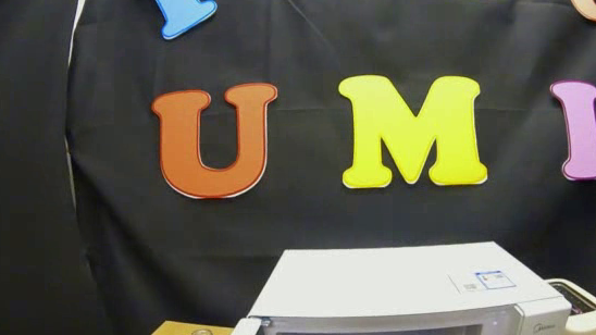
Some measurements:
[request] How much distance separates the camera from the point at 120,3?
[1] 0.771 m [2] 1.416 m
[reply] 1
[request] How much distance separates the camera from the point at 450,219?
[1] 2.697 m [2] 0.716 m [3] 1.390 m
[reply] 2
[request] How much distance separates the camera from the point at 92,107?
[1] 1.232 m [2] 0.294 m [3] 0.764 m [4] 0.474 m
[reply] 3
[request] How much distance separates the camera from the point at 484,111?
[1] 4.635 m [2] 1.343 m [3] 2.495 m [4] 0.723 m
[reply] 4
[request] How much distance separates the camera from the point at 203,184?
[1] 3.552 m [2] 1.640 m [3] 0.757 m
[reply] 3
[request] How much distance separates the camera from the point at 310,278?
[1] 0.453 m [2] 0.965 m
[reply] 1
